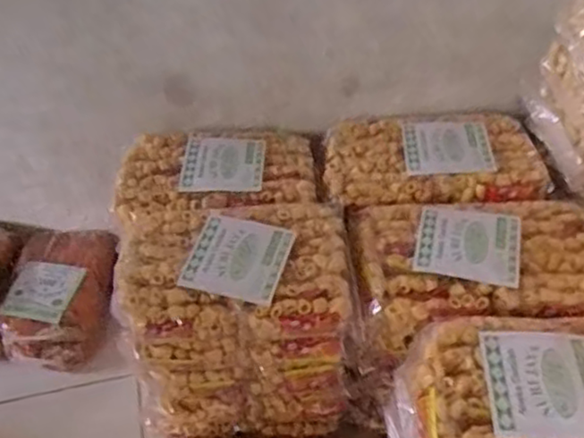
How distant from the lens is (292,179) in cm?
81.3

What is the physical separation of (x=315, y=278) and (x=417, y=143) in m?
0.25

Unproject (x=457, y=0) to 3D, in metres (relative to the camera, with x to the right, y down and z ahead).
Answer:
(0.199, -0.264, 0.811)

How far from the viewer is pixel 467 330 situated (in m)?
0.62

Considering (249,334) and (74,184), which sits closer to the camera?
(249,334)

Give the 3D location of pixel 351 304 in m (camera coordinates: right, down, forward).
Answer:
(0.059, 0.086, 0.667)

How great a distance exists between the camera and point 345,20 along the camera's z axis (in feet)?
2.71

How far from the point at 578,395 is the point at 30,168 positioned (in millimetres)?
760

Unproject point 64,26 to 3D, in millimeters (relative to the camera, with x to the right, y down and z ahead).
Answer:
(-279, -237, 786)

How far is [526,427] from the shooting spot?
557 millimetres

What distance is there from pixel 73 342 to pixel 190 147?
32.7cm

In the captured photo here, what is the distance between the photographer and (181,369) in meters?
0.73

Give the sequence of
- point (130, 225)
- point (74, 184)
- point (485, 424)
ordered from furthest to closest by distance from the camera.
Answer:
point (74, 184) → point (130, 225) → point (485, 424)

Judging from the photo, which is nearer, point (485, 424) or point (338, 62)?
point (485, 424)

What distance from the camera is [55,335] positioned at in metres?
0.89

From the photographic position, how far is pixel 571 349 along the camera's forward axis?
59.4 cm

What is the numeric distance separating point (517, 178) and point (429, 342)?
10.45 inches

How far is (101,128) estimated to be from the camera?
891 mm

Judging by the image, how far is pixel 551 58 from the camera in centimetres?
77.2

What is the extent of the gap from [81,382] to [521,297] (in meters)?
0.62

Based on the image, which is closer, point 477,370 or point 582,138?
point 477,370

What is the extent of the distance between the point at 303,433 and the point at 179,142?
0.40 m

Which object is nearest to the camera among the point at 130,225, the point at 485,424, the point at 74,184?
the point at 485,424
